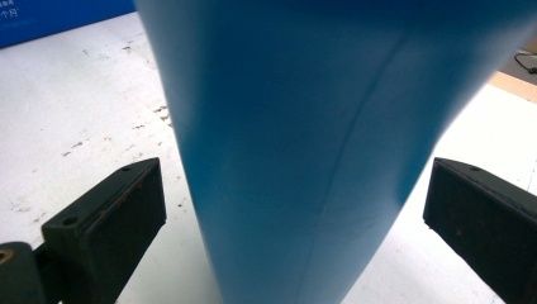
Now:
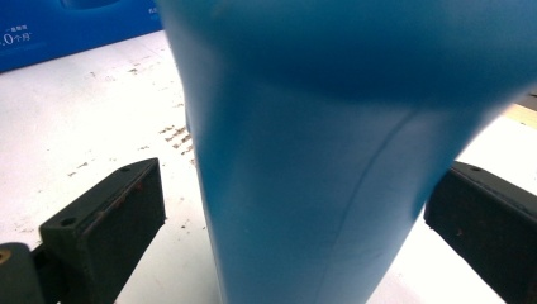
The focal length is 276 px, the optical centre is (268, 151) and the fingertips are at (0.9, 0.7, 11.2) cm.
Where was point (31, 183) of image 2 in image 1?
[25, 162]
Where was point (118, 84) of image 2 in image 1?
[111, 62]
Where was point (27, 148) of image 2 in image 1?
[20, 128]
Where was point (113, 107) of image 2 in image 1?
[107, 85]
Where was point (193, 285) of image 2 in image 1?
[189, 262]
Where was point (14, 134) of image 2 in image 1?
[7, 114]
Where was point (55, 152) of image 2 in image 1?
[48, 132]
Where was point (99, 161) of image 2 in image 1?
[94, 140]
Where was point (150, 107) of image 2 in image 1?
[144, 85]
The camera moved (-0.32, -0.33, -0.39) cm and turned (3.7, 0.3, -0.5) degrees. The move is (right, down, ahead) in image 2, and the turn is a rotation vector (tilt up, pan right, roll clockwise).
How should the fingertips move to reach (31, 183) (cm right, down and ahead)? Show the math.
Match in image 1: (25, 162)
Lens distortion: small
With the camera's turn undone = (25, 162) rotated by (-3.7, -0.3, 0.5) degrees = (21, 178)
Parallax in x = 21 - 31 = -10 px
Pixels from centre = 21 - 268 = -247 px
Depth = (focal length · move right - pixels from centre · move ahead) / parallax = (276 · (-0.32) - (-247) · (-0.39)) / (-10) = (-88.32 - 96.33) / (-10) = -184.65 / (-10) = 18.5 cm
Right of the camera ≈ -16.1 cm
Down from the camera ≈ 2.1 cm
From the fingertips = (right, down, depth) - fingertips = (-16.1, 2.1, 18.5) - (0.9, 0.7, 11.2) = (-17.0, 1.4, 7.3) cm
Would the fingertips close on that exact spot? no
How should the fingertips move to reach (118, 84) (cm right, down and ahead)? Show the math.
Match in image 1: (111, 62)
Lens distortion: small
With the camera's turn undone = (111, 62) rotated by (-3.7, -0.3, 0.5) degrees = (113, 80)
Parallax in x = 113 - 118 = -5 px, too small to triangulate
Depth ≈ 29.1 cm
Right of the camera ≈ -15.9 cm
Down from the camera ≈ -7.2 cm
From the fingertips = (right, down, depth) - fingertips = (-15.9, -7.2, 29.1) - (0.9, 0.7, 11.2) = (-16.8, -7.9, 17.9) cm
Would the fingertips close on that exact spot? no
